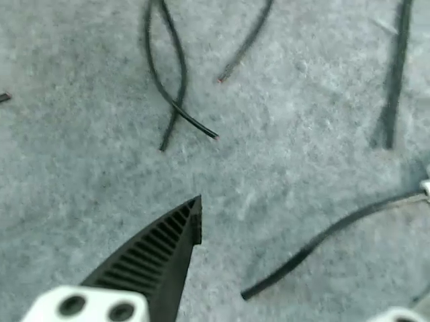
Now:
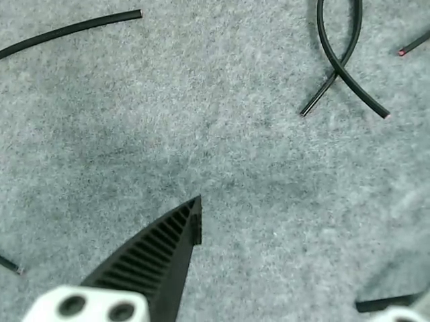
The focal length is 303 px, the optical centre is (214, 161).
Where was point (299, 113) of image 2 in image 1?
[159, 149]
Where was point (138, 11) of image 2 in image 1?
[5, 94]
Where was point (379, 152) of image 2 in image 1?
[225, 165]
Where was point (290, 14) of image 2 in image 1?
[130, 67]
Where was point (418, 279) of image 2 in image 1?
[280, 260]
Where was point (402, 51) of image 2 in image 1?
[220, 79]
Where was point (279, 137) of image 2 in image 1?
[149, 173]
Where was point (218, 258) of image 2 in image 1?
hidden
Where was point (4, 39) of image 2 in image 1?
out of view
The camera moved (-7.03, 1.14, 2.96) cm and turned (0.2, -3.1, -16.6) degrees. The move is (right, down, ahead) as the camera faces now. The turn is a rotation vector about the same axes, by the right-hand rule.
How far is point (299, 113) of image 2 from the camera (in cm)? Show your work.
Match in image 1: (159, 149)
Lens distortion: small
Corrected for the turn = (159, 149) rotated by (-0.2, 3.1, 16.6) degrees = (181, 137)
Parallax in x = 181 - 299 = -118 px
Pixels from centre = 181 - 214 = -33 px
Depth = (focal length * move right - pixels from centre * move ahead) / parallax = (303 * (-7.03) - (-33) * 2.96) / (-118) = (-2130.09 - (-97.68)) / (-118) = -2032.41 / (-118) = 17.2 cm
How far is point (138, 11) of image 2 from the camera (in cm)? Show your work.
Match in image 1: (5, 94)
Lens distortion: small
Corrected for the turn = (5, 94) rotated by (-0.2, 3.1, 16.6) degrees = (55, 45)
Parallax in x = 55 - 138 = -83 px
Pixels from centre = 55 - 214 = -159 px
Depth = (focal length * move right - pixels from centre * move ahead) / parallax = (303 * (-7.03) - (-159) * 2.96) / (-83) = (-2130.09 - (-470.64)) / (-83) = -1659.45 / (-83) = 20.0 cm
